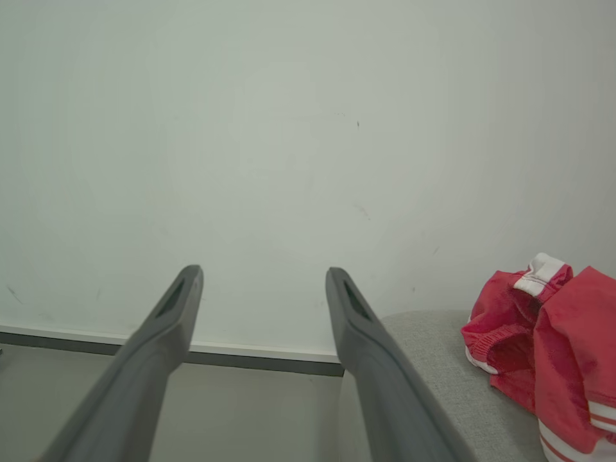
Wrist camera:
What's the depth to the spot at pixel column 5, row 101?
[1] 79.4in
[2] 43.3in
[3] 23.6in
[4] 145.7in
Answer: [3] 23.6in
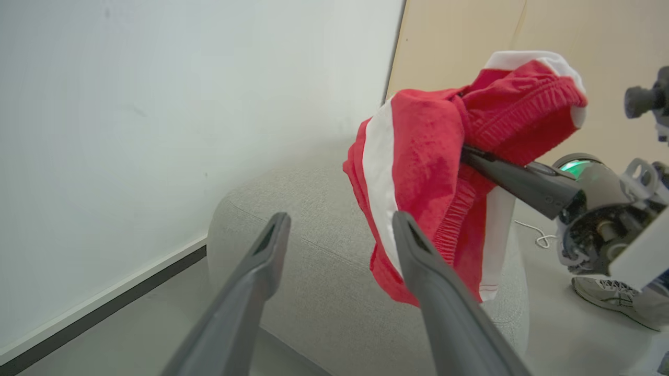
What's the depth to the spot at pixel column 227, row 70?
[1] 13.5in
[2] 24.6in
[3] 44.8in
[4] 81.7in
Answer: [2] 24.6in
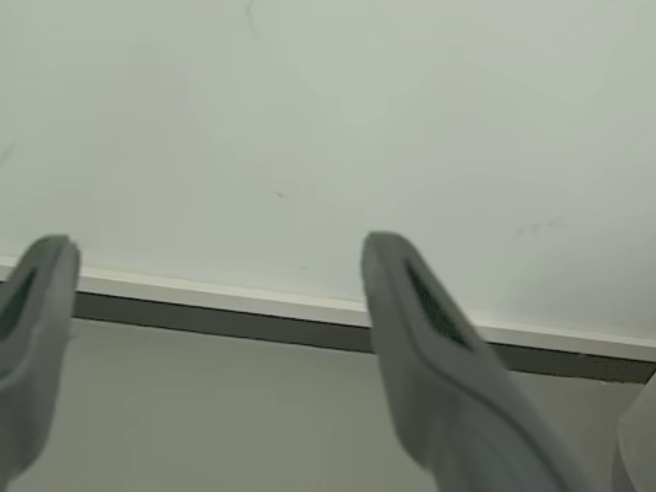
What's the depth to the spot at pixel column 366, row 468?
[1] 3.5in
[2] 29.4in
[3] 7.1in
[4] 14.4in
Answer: [2] 29.4in
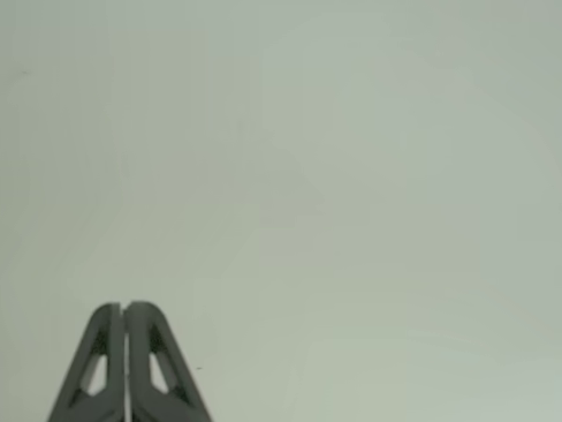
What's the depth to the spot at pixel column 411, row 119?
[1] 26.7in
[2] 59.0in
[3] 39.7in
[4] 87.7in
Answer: [1] 26.7in
